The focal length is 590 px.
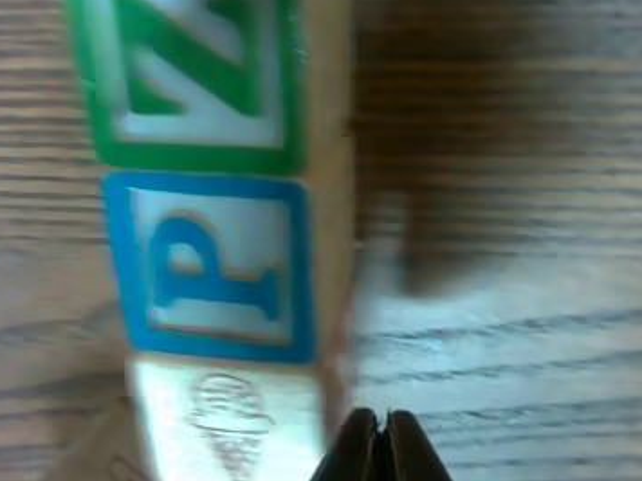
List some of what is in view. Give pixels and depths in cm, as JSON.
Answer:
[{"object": "whitish block", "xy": [226, 431], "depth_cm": 10.0}]

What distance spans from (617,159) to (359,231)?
48 millimetres

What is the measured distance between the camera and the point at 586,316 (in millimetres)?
109

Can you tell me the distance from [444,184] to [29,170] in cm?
8.2

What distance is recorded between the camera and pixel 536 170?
9.9cm

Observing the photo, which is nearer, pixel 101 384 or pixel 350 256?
pixel 350 256

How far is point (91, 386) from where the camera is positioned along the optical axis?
143 millimetres

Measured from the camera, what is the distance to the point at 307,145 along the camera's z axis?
76 mm

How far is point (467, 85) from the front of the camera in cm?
9.6

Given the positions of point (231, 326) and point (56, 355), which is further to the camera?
point (56, 355)

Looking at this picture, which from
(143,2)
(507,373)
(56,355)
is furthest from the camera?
(56,355)

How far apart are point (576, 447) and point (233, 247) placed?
8.9cm

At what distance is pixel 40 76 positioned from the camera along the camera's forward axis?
11.2cm

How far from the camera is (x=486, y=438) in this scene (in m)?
0.126

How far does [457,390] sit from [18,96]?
0.104 meters

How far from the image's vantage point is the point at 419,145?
0.334ft

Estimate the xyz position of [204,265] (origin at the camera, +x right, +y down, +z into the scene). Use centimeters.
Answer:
(-1.6, 0.4, 8.6)

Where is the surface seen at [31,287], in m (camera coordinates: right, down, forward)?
(-0.063, 0.010, 0.134)
